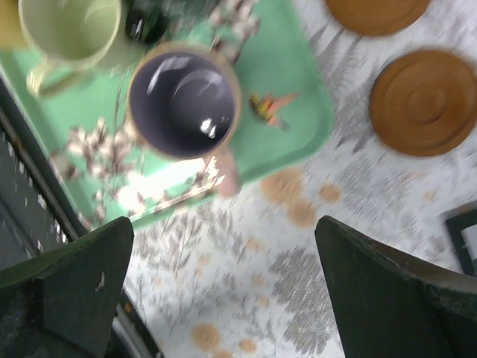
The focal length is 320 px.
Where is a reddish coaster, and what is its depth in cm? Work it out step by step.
Location: (428, 89)
Opposite edges: (408, 154), (442, 51)
Apparent span = sqrt((442 - 408)**2 + (154 - 51)**2) = 108 px
Actual span ~ 10.5 cm
Depth = focal length * actual span / apparent span = 320 * 10.5 / 108 = 31.1 cm
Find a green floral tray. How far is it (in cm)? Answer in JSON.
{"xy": [121, 182], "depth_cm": 38.0}
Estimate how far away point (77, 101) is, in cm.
36.6
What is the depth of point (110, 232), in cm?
12.1
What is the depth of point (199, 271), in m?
0.397
